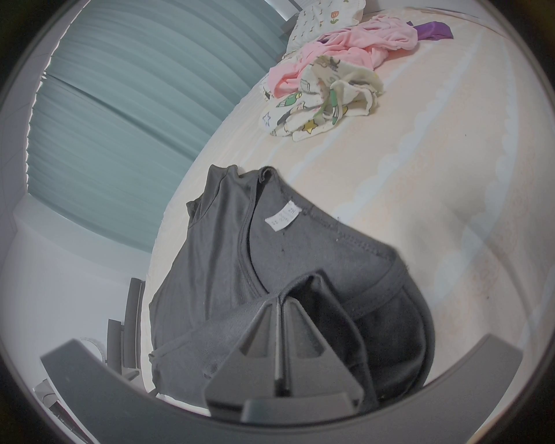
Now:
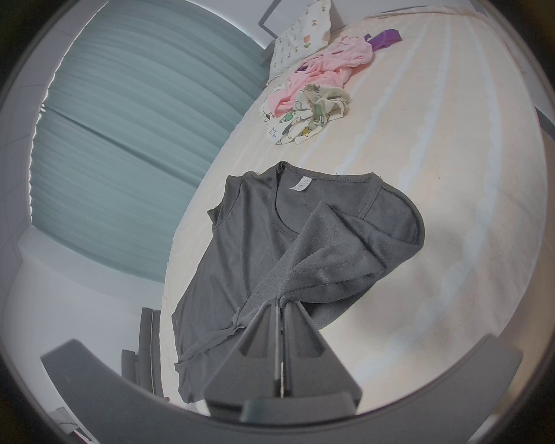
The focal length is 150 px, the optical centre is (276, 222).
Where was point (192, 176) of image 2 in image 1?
[189, 148]
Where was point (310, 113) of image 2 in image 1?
[320, 100]
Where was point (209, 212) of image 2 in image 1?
[188, 203]
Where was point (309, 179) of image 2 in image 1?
[296, 211]
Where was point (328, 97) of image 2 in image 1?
[350, 81]
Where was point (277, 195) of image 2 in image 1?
[253, 217]
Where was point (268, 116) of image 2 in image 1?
[268, 95]
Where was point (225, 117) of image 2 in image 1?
[232, 89]
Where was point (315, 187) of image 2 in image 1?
[302, 227]
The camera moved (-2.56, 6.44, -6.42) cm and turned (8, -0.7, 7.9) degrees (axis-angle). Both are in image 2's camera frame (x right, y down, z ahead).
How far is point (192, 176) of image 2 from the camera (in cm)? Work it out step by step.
Same point in image 1: (189, 148)
Lens distortion: too large to triangulate
Estimated depth: about 144.0 cm
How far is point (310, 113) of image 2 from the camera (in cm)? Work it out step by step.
Same point in image 1: (320, 100)
Lens distortion: too large to triangulate
Estimated depth: about 22.0 cm
